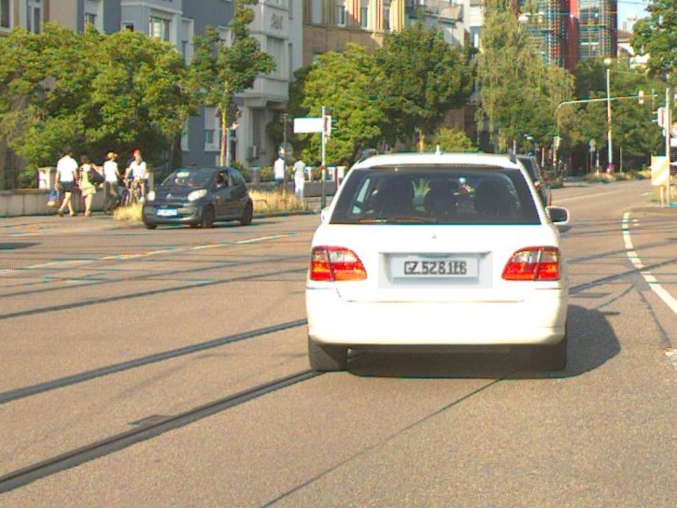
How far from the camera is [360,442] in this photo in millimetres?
8229

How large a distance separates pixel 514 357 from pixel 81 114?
38.8m

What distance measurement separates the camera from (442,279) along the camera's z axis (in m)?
9.30

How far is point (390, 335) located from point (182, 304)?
700 centimetres

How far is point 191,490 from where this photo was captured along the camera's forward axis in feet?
22.9

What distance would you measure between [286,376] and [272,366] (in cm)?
61

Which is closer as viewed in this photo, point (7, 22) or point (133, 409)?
point (133, 409)

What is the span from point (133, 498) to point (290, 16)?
72066mm

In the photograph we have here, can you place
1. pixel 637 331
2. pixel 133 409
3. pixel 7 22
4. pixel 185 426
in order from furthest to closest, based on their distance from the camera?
pixel 7 22 > pixel 637 331 > pixel 133 409 > pixel 185 426

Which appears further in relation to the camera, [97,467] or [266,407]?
[266,407]

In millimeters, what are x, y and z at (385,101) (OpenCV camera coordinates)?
(2029, -6399, 66171)

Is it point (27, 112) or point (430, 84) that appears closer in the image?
point (27, 112)

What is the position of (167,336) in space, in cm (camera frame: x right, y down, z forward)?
(-142, 65, 1301)

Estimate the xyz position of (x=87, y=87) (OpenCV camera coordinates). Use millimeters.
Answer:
(-7615, -4875, 46803)

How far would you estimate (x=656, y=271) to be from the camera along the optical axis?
64.1ft

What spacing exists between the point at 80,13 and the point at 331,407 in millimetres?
48695

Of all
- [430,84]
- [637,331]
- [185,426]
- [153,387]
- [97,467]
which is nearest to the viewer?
[97,467]

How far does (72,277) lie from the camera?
20234mm

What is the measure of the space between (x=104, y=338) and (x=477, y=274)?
15.5 feet

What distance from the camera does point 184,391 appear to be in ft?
32.4

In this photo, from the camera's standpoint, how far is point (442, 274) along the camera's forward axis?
931 cm

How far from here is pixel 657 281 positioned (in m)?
17.9

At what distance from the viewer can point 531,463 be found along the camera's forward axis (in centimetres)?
750
